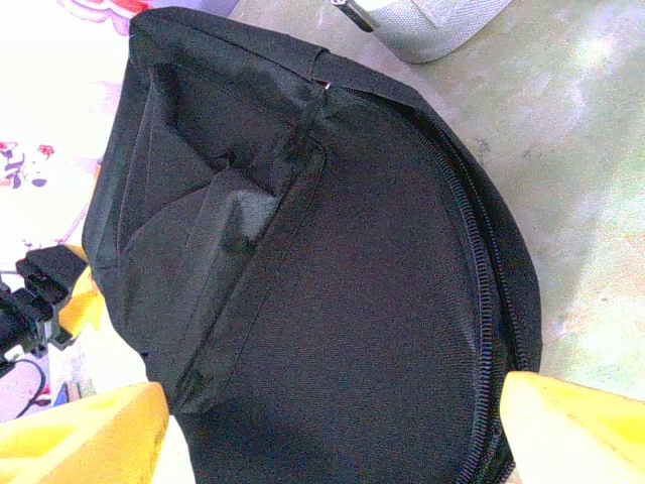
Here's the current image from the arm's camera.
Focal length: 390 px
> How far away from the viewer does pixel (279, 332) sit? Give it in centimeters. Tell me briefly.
Estimated at 25.2 cm.
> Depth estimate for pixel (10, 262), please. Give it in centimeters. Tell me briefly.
Roughly 72.7 cm from the viewpoint.
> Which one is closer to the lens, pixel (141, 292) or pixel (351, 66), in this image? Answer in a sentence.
That's pixel (351, 66).
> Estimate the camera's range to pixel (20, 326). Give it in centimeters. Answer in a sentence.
That's 39.1 cm.
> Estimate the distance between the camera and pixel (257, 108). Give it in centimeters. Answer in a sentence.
It's about 25.9 cm away.
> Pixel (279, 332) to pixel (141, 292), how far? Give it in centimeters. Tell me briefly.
Somewhere around 11.9 cm.
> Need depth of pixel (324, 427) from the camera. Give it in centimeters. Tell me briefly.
About 21.9 cm.
